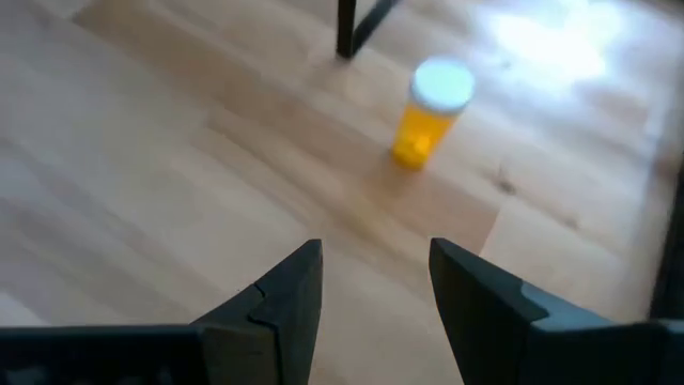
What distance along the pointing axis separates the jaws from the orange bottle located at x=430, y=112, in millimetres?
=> Approximately 52 millimetres.
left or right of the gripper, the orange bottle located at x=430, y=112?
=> Right.
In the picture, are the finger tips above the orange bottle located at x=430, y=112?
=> No.
